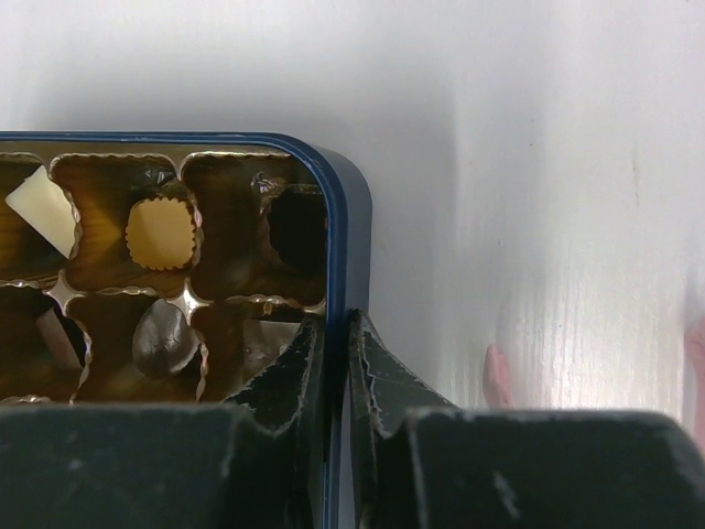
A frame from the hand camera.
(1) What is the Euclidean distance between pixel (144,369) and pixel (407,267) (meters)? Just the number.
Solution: 0.101
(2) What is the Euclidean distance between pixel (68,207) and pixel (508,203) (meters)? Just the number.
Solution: 0.151
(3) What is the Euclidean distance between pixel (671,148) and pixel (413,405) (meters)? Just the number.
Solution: 0.133
